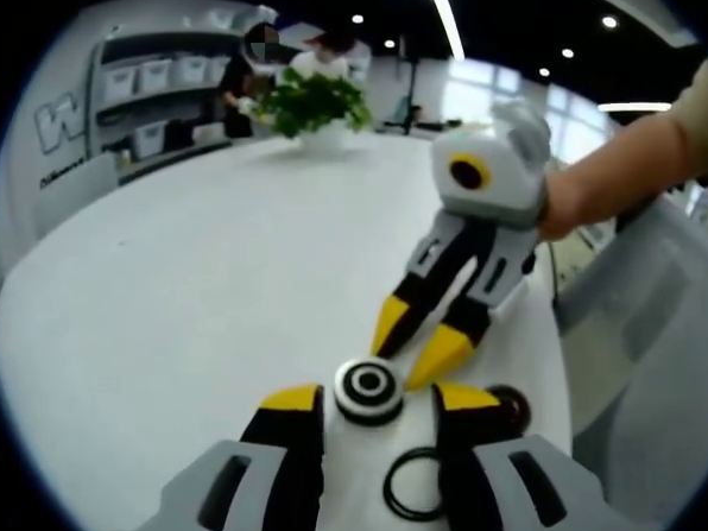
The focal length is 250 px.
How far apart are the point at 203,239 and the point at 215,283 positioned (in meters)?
0.108

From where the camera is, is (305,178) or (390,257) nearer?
(390,257)

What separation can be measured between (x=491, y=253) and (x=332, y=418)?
144 mm

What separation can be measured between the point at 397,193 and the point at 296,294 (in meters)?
0.332

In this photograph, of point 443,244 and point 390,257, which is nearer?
point 443,244

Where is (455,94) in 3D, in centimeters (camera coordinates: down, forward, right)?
(-319.2, 362.7, 181.1)

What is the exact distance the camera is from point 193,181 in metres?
0.545

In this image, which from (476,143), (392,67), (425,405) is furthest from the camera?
(392,67)

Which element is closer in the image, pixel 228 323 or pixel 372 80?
pixel 228 323

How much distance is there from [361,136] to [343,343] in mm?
1459

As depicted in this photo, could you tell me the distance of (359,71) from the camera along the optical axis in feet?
10.669

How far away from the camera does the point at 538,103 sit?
9.773 ft

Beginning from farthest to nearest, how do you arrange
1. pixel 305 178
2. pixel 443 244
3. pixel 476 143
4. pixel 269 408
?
pixel 305 178
pixel 443 244
pixel 476 143
pixel 269 408

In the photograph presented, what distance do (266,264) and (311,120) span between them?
0.571 m

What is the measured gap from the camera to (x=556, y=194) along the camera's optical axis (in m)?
0.160

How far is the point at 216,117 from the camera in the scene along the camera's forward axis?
207.0 centimetres

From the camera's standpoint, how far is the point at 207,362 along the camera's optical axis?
155 mm

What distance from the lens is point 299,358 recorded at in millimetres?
169

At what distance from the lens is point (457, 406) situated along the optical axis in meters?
0.080

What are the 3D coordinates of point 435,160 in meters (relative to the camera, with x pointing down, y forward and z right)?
(-0.068, 0.147, 0.051)

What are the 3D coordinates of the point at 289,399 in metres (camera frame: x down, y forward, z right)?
(0.056, 0.093, -0.028)

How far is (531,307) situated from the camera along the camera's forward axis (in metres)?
0.220

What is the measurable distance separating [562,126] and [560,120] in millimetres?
122
